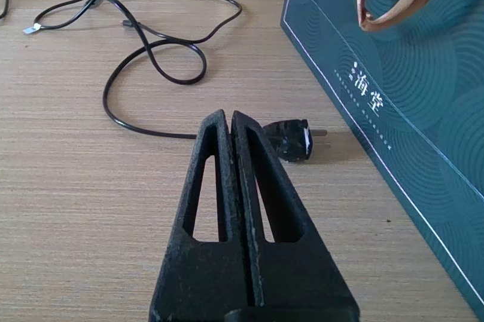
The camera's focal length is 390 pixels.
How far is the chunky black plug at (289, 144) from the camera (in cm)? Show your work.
Real size: about 3.1 cm
Opposite edges: (285, 120), (293, 161)
Size in pixels = sqrt((293 - 285)^2 + (161 - 120)^2) = 42 px
Depth = focal length * real size / size in pixels = 390 * 3.1 / 42 = 28.8 cm
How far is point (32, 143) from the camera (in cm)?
30.2
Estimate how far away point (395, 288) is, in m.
0.227
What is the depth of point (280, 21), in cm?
39.7
